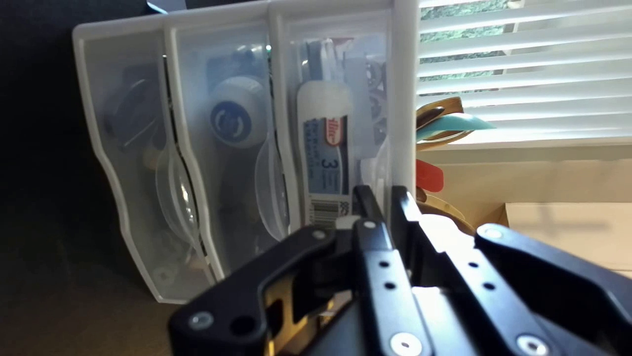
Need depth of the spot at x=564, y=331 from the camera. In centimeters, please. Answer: 7.8 cm
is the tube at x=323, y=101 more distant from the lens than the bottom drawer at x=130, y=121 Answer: No
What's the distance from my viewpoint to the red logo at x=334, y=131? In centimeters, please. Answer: 16.4 cm
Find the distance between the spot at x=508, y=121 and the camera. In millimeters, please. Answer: 1317 mm
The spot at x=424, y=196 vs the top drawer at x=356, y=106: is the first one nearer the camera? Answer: No
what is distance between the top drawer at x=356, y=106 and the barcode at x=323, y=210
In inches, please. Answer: 2.0 in
